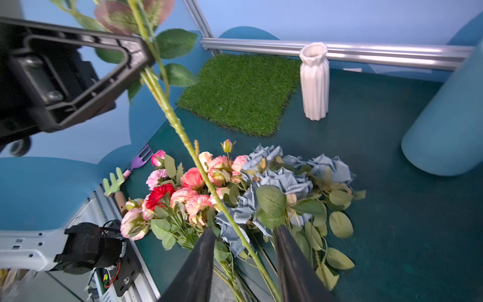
Say whether the arm needs to shift left or right to align with the vase located at (314, 67). -> right
Say whether the arm needs to shift left or right to align with the red carnation located at (158, 192). -> left
From the hand camera, give the vase located at (314, 67)'s vertical offset from the gripper centerline. No need to be exact. Say it as you would aloud. -> up by sixty-two millimetres
